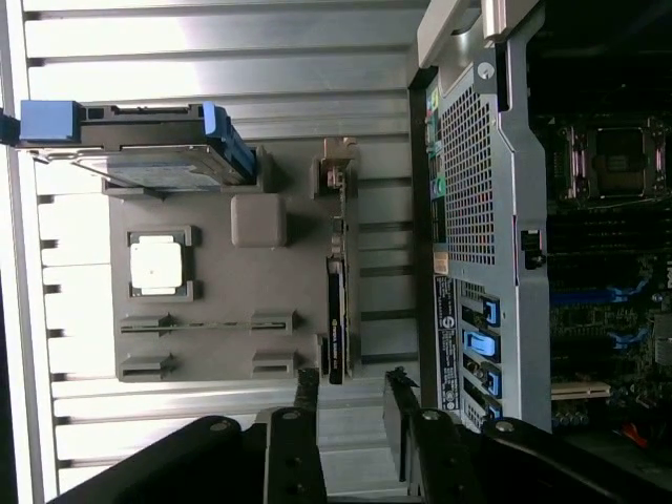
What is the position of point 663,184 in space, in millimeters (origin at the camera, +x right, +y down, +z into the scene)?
(287, -63, 357)

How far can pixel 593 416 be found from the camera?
36.1cm

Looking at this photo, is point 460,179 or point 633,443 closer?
point 460,179

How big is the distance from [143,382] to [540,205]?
35.2 cm

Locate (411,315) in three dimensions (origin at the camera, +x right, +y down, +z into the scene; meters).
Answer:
(0.069, 0.053, 0.376)

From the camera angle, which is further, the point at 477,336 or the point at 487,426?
the point at 477,336

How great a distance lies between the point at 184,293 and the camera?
0.35 meters

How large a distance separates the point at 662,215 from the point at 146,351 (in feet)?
1.54

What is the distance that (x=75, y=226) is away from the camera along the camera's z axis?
0.37 metres

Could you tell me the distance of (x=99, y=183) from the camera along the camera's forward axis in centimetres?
36.6

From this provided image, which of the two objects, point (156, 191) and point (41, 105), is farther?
point (156, 191)

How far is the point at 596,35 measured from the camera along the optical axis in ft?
1.06

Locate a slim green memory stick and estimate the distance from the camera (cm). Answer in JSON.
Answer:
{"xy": [201, 327], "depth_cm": 34.5}

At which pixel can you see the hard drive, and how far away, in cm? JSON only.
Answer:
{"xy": [147, 159], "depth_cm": 23.3}

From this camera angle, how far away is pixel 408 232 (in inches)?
14.75

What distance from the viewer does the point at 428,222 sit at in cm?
35.7

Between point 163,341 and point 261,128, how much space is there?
20.9cm

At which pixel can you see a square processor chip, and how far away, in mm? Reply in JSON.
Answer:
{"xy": [159, 263], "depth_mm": 346}

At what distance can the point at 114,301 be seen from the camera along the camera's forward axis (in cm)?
36.1

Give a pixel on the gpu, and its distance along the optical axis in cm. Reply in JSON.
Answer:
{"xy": [336, 314], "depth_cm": 29.4}

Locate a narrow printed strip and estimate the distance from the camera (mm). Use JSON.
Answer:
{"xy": [444, 336], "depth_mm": 360}

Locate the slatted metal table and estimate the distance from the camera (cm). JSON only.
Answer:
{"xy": [210, 62], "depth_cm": 36.5}

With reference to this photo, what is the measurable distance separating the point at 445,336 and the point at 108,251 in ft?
1.01
